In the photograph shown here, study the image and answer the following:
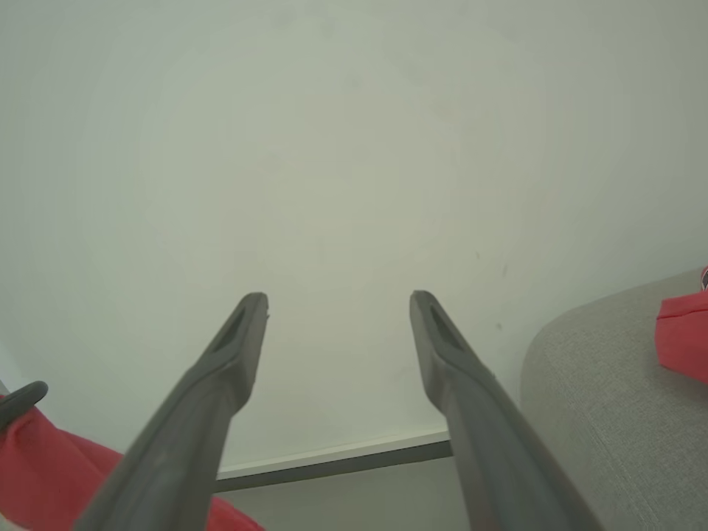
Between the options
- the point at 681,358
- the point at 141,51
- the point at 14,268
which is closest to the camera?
the point at 681,358

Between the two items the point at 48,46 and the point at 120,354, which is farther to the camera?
the point at 120,354

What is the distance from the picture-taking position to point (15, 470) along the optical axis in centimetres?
17.3

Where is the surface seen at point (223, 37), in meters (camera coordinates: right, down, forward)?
(-0.183, -0.320, 0.523)

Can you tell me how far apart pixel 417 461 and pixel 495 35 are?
721 millimetres

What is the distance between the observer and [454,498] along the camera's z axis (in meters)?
0.592

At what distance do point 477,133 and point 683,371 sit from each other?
0.373 meters

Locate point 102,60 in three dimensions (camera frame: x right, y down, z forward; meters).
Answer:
(-0.385, -0.314, 0.558)

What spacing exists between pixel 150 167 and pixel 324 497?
2.305ft

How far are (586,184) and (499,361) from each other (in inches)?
11.80

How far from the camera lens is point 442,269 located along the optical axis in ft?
1.862

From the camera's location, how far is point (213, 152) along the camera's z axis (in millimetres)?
576

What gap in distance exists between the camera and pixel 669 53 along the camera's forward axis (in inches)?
17.25

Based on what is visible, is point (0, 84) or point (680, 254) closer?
point (680, 254)

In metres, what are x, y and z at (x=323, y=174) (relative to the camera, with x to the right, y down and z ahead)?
(-0.047, -0.138, 0.558)

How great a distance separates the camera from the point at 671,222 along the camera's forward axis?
49.2 centimetres

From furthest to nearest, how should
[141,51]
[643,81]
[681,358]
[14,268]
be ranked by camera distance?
1. [14,268]
2. [141,51]
3. [643,81]
4. [681,358]

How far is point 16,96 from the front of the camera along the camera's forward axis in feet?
1.954

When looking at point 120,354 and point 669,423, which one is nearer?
point 669,423

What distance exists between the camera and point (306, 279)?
2.014 feet

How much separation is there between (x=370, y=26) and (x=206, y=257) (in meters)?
0.437

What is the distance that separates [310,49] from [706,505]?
1.982 ft

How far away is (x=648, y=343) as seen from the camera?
311 millimetres
